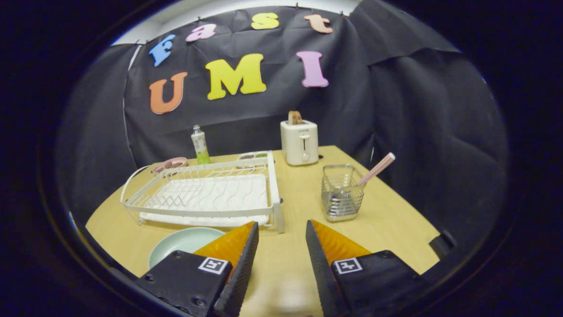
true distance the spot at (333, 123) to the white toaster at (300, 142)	0.458 m.
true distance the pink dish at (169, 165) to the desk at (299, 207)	0.730 m.
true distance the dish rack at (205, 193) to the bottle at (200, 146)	0.292 m.
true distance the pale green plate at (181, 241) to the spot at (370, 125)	1.126 m.
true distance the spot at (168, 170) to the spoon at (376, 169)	0.606 m.
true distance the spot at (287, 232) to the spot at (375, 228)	0.168 m.
